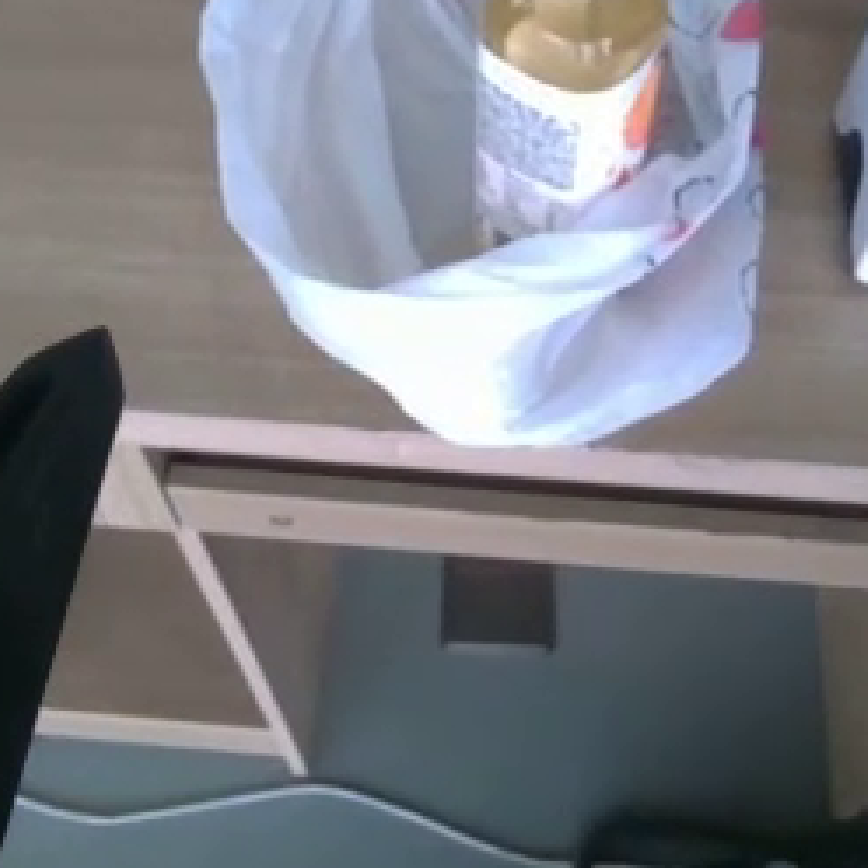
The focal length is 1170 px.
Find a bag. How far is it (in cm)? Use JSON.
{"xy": [533, 341], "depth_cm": 43.6}
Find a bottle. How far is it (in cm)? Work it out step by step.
Pixel: (579, 1)
Edges: (480, 51), (658, 65)
Size in pixels = √((658 - 480)² + (65 - 51)²) = 179 px
Physical size ≈ 6.4 cm
Distance = focal length · physical size / size in pixels = 1170 · 6.4 / 179 = 41.8 cm
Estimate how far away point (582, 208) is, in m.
0.458
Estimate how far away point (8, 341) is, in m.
0.497
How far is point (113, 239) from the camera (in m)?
0.530
